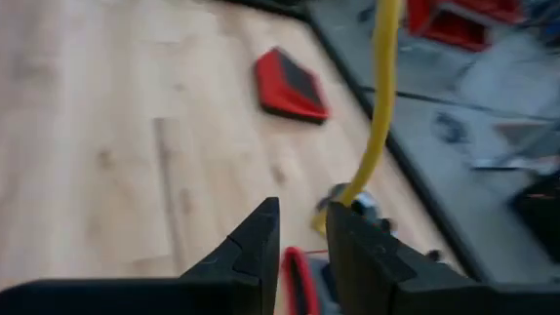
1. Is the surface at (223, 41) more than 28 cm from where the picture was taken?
Yep.
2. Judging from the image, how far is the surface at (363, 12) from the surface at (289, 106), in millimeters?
approx 3429 mm
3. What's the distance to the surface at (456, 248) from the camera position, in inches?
Close to 17 in.
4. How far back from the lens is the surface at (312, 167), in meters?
Somewhere near 0.42 m.
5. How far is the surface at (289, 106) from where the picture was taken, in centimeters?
It's roughly 45 cm from the lens.
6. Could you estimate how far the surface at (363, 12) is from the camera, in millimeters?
The depth is 3410 mm.
